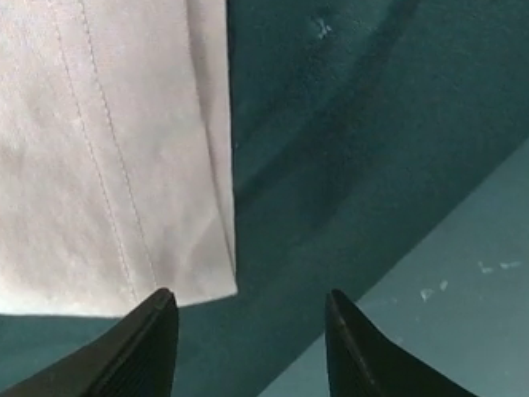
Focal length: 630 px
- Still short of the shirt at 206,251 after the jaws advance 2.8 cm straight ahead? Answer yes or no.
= no
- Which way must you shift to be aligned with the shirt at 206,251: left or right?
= left
